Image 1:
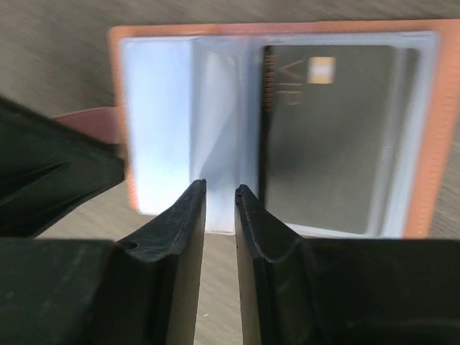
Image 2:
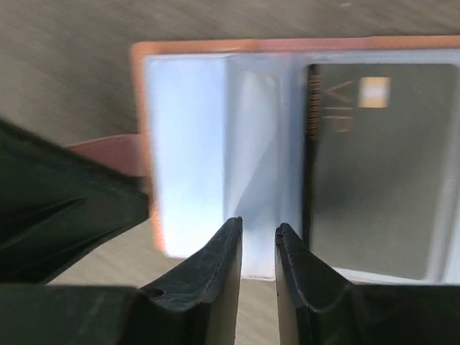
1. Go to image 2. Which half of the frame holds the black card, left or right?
right
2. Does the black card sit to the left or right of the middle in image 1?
right
